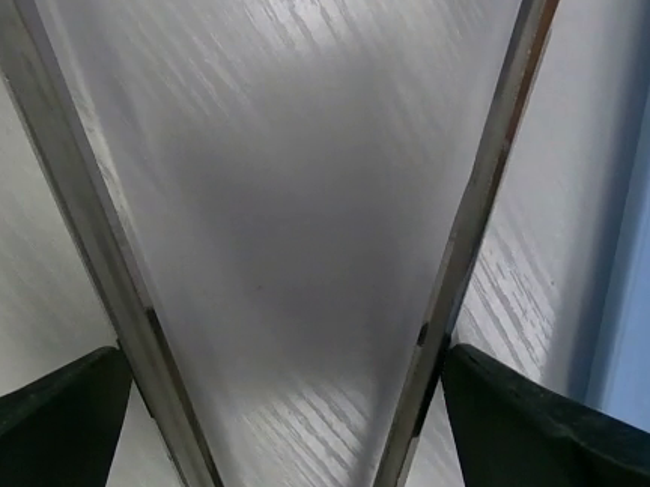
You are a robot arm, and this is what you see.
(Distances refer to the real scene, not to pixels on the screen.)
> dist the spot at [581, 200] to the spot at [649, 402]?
5.7 centimetres
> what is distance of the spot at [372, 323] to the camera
14.6 centimetres
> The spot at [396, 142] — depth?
13.6 centimetres
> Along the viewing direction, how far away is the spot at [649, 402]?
15.1 centimetres
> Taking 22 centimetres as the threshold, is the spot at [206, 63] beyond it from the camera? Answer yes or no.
no
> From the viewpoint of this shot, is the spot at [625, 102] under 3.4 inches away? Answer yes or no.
no
